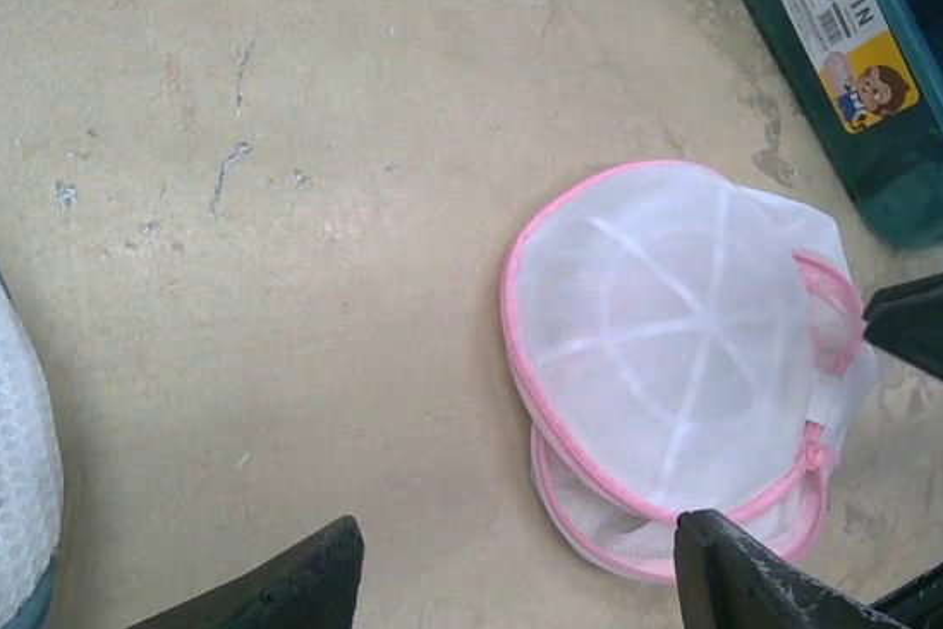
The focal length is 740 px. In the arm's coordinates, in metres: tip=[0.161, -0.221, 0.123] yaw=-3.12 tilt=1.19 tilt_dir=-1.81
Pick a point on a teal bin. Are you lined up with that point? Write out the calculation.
Teal bin: at (914, 167)
Where the gripper would land if lowered vertically: (347, 560)
Error right in the picture: about 0.278 m
Error up in the picture: about 0.221 m
Picture right, in the arm's axes = (cos(yaw), sin(yaw)) = (cos(-3.12), sin(-3.12)) = (-1.000, -0.022)
Picture up, in the arm's axes = (-sin(yaw), cos(yaw)) = (0.022, -1.000)
Move = error right * picture right + error up * picture up = 0.278 * (-1.000, -0.022) + 0.221 * (0.022, -1.000) = (-0.273, -0.227) m
New position = tip + move = (0.161, -0.221) + (-0.273, -0.227) = (-0.112, -0.448) m
Distance to move = sqrt((-0.273)^2 + (-0.227)^2) = 0.355 m
Lined up (within 0.02 m)? 0.355 >= 0.02, so no
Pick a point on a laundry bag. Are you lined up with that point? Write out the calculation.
Laundry bag: at (693, 360)
Where the gripper would land if lowered vertically: (347, 560)
Error right in the picture: about 0.113 m
Error up in the picture: about 0.078 m
Picture right, in the arm's axes = (cos(yaw), sin(yaw)) = (cos(-3.12), sin(-3.12)) = (-1.000, -0.022)
Picture up, in the arm's axes = (-sin(yaw), cos(yaw)) = (0.022, -1.000)
Move = error right * picture right + error up * picture up = 0.113 * (-1.000, -0.022) + 0.078 * (0.022, -1.000) = (-0.111, -0.080) m
New position = tip + move = (0.161, -0.221) + (-0.111, -0.080) = (0.050, -0.301) m
Distance to move = sqrt((-0.111)^2 + (-0.080)^2) = 0.137 m
Lined up (within 0.02 m)? 0.137 >= 0.02, so no
